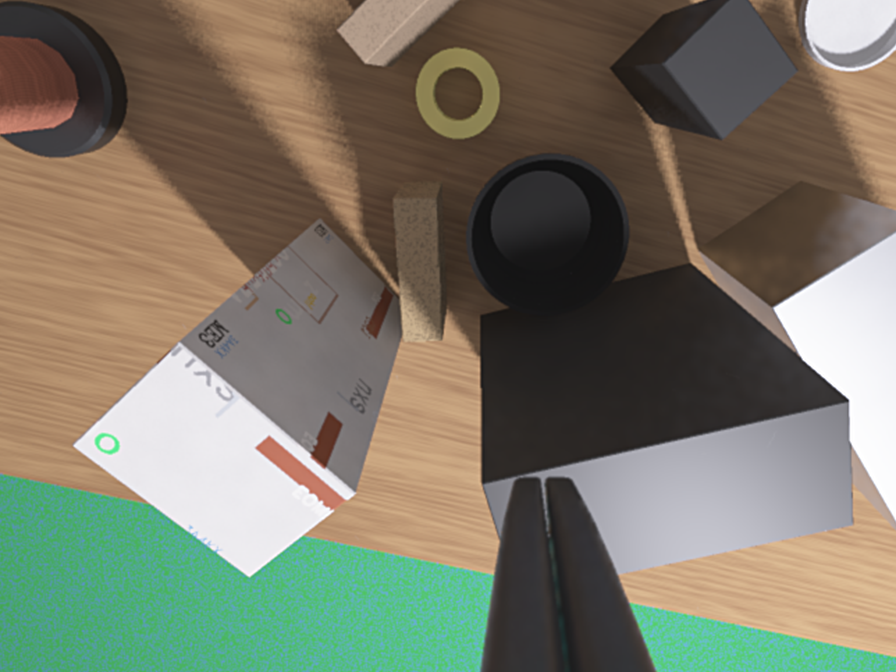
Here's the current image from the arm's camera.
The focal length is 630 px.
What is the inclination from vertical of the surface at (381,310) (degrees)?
0 deg
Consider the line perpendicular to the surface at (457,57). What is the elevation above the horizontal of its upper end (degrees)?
90 deg
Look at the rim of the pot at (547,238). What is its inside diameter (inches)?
4 inches
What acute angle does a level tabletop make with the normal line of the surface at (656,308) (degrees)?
0 deg
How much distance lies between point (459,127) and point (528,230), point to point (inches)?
3 inches
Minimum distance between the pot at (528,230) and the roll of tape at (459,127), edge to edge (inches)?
1 inch
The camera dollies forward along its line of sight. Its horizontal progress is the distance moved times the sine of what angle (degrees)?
22 deg
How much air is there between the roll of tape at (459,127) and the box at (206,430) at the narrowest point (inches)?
4 inches
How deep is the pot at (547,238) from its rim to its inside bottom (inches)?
2 inches
